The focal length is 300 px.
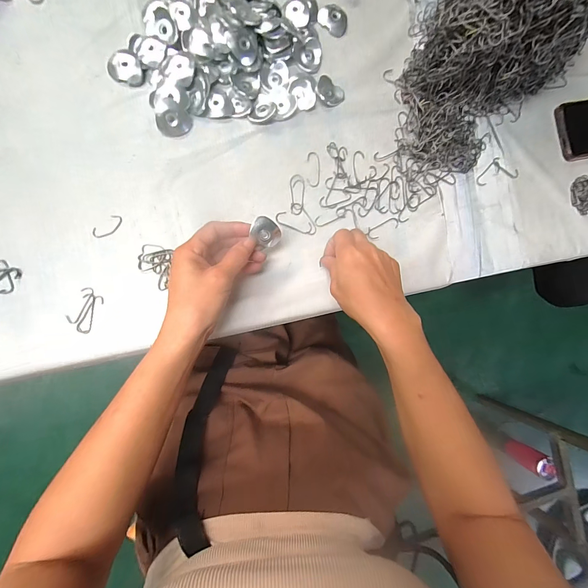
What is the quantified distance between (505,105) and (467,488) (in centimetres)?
46.9

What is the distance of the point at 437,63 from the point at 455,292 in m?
1.12

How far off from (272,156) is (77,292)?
263 millimetres

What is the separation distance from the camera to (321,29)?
370mm

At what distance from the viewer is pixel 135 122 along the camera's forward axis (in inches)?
13.11

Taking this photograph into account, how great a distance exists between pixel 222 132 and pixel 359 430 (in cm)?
41.0

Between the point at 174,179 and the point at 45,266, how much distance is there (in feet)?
0.53

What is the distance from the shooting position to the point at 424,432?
280 mm

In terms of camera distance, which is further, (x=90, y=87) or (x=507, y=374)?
(x=507, y=374)

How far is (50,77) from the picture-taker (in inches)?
12.46

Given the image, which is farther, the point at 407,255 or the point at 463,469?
the point at 407,255

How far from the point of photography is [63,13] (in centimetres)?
32.2

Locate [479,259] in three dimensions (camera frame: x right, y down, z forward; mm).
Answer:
(247, -46, 402)

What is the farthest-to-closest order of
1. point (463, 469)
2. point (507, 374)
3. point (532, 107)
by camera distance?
point (507, 374), point (532, 107), point (463, 469)

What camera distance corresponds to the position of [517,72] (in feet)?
1.18

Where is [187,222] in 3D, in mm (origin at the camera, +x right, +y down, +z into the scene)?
(-121, -81, 343)

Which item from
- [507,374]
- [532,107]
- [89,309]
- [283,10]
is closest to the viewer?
[89,309]

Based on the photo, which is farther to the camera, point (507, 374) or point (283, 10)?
point (507, 374)

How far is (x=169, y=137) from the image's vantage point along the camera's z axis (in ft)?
1.11

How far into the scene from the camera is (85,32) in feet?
1.06

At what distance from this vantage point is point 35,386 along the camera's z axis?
1061mm

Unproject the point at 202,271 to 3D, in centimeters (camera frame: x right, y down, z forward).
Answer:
(-8.1, -2.0, 26.7)

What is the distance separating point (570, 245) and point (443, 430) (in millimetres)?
356
